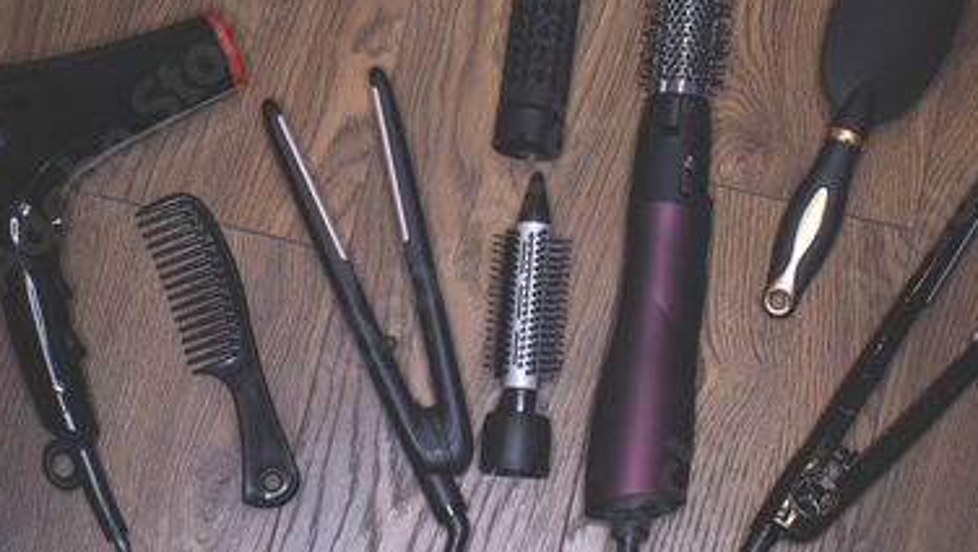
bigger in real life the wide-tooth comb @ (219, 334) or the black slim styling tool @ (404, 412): the black slim styling tool
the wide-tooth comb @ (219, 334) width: 3.9 centimetres
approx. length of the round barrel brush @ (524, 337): 16.3 centimetres
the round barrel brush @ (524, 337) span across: 4.0 centimetres
